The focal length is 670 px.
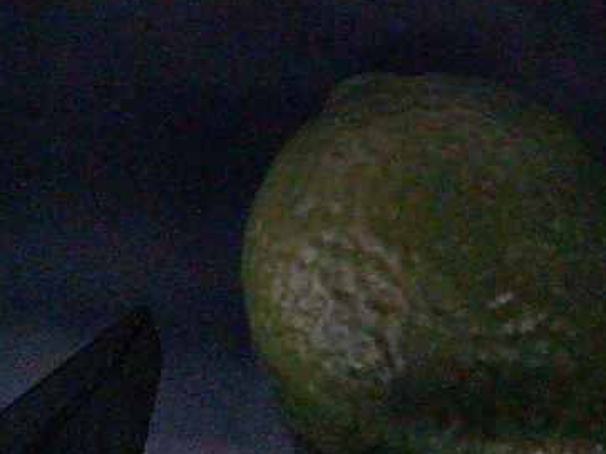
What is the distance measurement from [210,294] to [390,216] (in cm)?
6.7

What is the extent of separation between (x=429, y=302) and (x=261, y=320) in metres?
0.025

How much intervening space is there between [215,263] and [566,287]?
8.0cm

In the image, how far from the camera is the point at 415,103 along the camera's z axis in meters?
0.091

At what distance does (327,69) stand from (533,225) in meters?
0.079

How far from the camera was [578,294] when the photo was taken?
78 mm

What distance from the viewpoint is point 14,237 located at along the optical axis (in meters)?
0.149

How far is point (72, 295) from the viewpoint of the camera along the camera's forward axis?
0.144m

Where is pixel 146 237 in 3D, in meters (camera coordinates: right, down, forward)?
(-0.033, 0.002, 0.144)

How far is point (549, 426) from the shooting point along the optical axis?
0.247 feet

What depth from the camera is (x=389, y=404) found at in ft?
0.260

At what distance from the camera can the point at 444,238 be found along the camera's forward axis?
80 millimetres

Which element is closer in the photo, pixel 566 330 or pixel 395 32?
pixel 566 330

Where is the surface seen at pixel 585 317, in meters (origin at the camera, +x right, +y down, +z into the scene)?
(0.033, 0.011, 0.077)

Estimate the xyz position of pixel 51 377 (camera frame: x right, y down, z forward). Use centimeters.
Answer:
(-3.0, 1.8, 8.5)

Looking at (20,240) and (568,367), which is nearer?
(568,367)

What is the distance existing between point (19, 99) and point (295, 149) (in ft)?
0.289

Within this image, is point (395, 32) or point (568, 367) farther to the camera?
point (395, 32)

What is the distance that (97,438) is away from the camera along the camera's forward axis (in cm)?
8.8

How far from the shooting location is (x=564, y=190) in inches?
3.29
